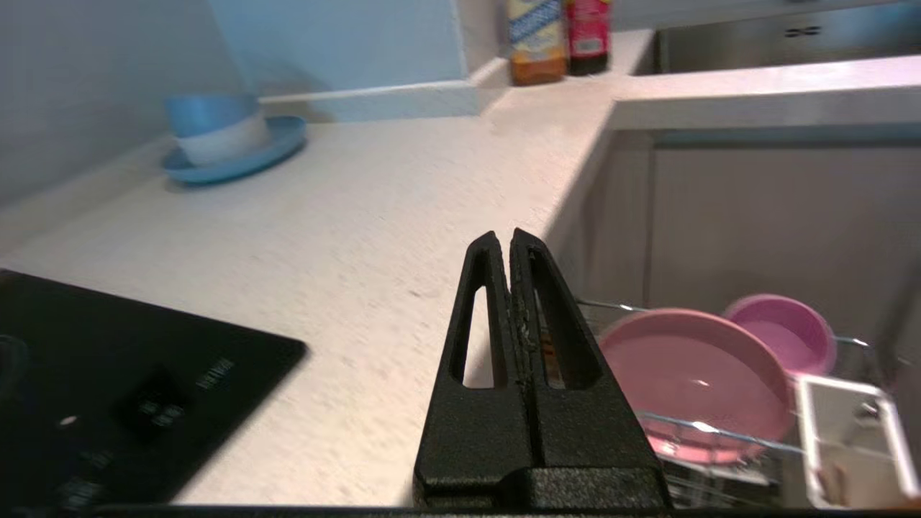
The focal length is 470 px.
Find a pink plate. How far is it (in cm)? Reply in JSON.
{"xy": [699, 373], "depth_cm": 52.9}
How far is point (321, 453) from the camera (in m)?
0.212
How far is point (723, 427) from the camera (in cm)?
51.4
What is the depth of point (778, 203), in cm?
57.9
